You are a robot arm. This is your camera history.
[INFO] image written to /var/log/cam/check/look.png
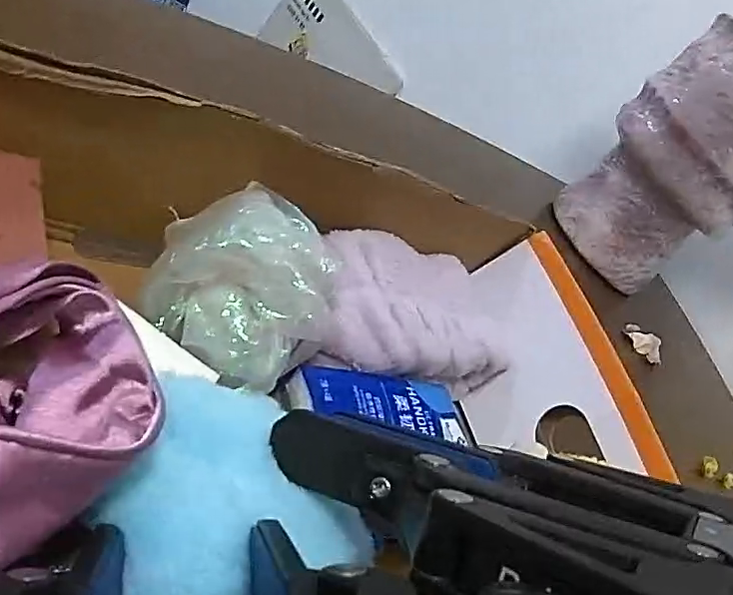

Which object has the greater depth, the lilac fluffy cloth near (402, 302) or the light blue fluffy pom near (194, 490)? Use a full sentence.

Given the lilac fluffy cloth near (402, 302) and the light blue fluffy pom near (194, 490), the farther one from the lens is the lilac fluffy cloth.

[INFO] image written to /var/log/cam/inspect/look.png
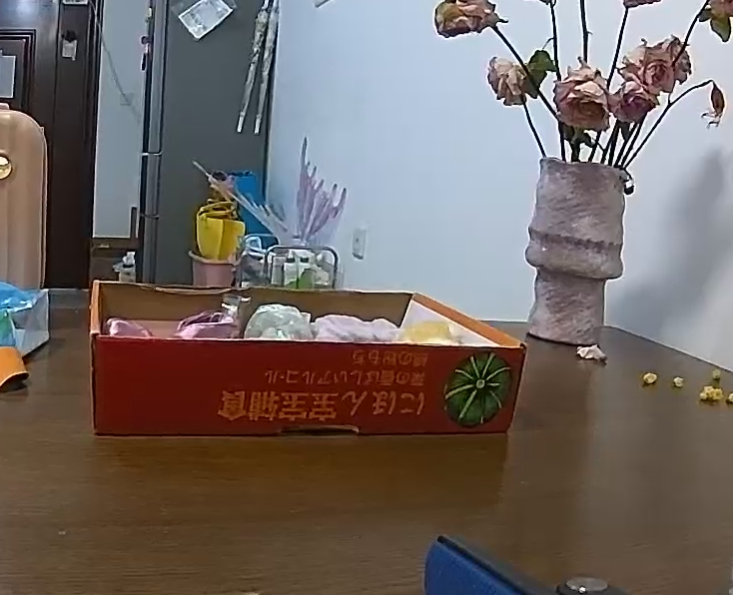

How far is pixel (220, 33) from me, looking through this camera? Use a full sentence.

From where the picture was taken, pixel (220, 33) is about 3.218 m away.

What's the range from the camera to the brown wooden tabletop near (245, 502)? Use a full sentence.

The scene depth at the brown wooden tabletop near (245, 502) is 0.409 m.

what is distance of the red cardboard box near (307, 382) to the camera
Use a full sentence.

From where the picture was taken, the red cardboard box near (307, 382) is about 0.515 m away.

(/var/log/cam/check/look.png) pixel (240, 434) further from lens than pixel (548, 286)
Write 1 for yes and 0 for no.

0

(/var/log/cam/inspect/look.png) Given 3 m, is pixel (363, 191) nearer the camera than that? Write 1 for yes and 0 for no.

1

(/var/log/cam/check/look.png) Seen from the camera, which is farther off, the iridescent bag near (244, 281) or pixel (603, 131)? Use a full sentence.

Of the iridescent bag near (244, 281) and pixel (603, 131), the one with the larger depth is pixel (603, 131).

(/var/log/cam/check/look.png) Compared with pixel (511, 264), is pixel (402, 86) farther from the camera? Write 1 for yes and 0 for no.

1

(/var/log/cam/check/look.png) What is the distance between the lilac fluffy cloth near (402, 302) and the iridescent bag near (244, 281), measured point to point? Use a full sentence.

As the crow flies, the lilac fluffy cloth near (402, 302) to the iridescent bag near (244, 281) is 0.081 m.

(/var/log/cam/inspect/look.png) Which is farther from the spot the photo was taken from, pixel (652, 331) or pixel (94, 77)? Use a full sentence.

Comparing pixel (652, 331) with pixel (94, 77), the object at greater depth is pixel (94, 77).

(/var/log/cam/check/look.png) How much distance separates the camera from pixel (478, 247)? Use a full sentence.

Pixel (478, 247) lies at roughly 0.328 m from the camera.

